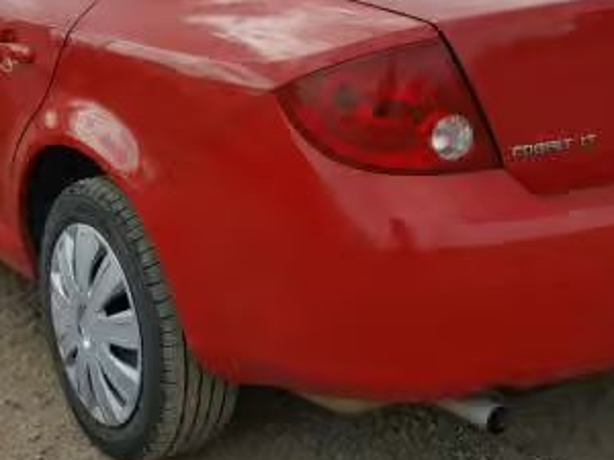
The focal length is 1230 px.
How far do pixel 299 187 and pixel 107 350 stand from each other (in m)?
0.87

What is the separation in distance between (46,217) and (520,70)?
1.44 metres

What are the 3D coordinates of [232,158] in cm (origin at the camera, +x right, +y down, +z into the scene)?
(-14, -14, 238)

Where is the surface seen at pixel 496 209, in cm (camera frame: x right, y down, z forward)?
(35, -4, 230)

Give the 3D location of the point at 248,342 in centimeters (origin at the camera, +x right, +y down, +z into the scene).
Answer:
(-12, 22, 248)

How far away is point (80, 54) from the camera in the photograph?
2.79 metres

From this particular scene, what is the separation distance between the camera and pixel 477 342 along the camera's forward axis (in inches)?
91.3

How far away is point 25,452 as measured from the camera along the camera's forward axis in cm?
310

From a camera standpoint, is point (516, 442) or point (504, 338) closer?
point (504, 338)

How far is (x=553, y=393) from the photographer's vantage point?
3303 millimetres

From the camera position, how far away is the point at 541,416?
10.5 feet

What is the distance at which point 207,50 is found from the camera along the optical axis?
2461 millimetres

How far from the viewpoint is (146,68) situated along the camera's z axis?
8.49 ft

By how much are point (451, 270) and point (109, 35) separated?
3.24ft

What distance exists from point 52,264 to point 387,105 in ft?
3.83

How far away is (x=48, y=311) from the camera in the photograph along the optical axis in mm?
3174

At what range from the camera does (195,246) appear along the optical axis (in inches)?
98.9

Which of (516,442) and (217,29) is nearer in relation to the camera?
(217,29)

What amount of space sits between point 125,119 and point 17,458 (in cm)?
95

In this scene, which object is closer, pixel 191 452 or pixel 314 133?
pixel 314 133

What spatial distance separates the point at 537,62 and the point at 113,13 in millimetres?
993
